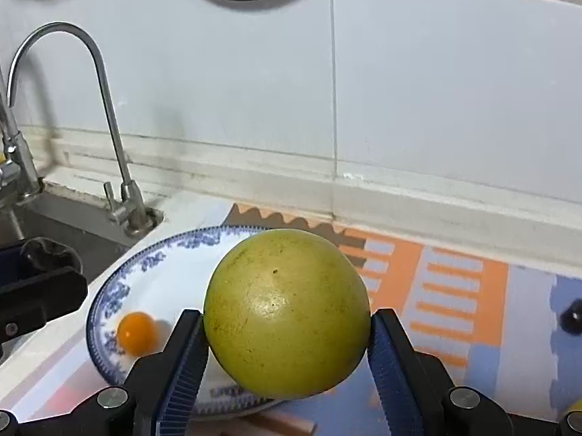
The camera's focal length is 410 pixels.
- Give me the width of the large yellow-green fruit located at 286,310, please. In m, please.
= 0.047
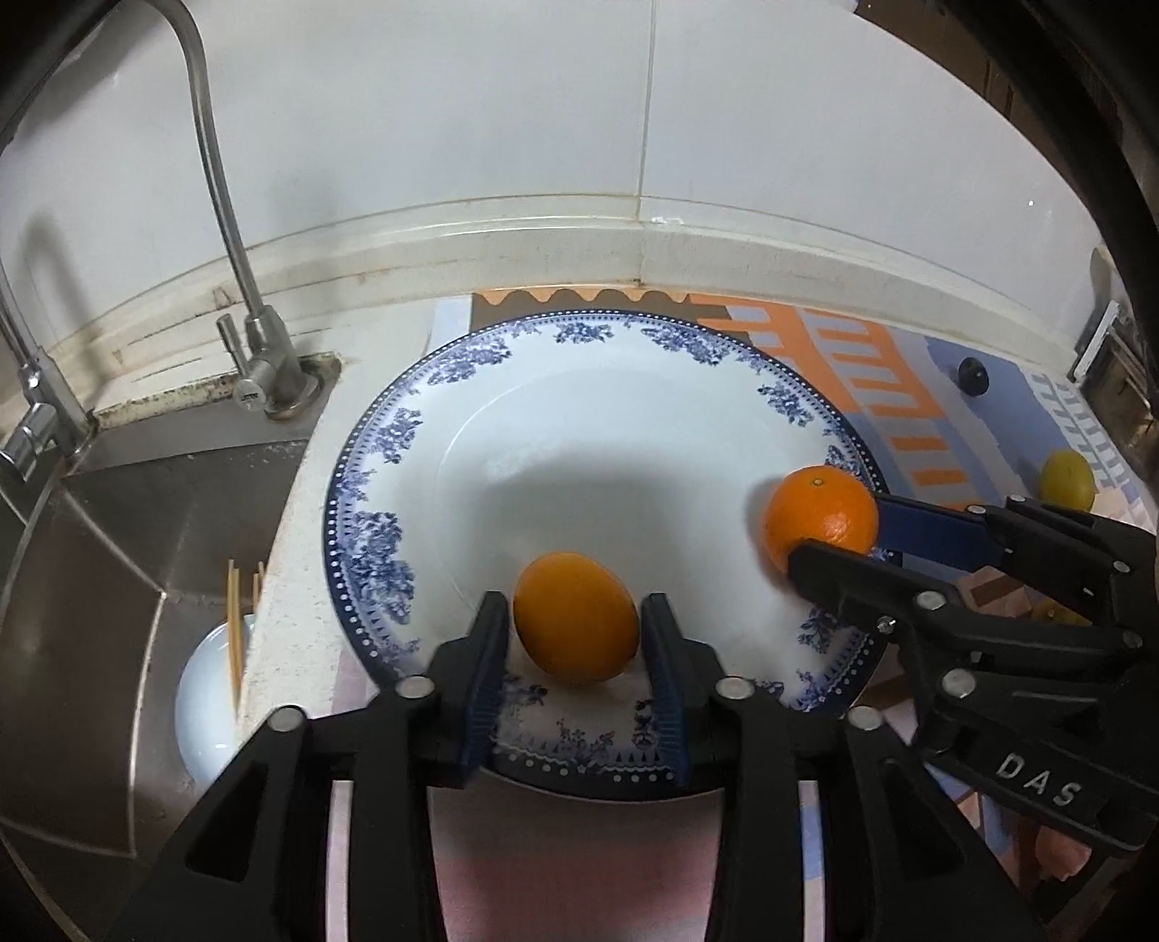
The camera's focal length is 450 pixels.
- Give me the width of the yellow fruit located at 577,622, please. In m, please.
= 0.031
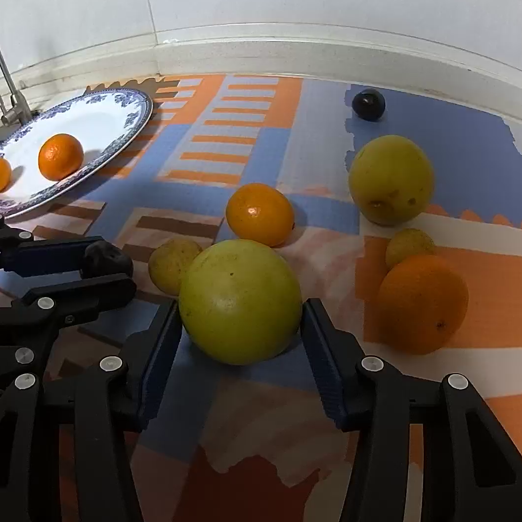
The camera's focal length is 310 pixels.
- Give me the width of the big yellow-green fruit located at 240,299, please. In m, please.
= 0.045
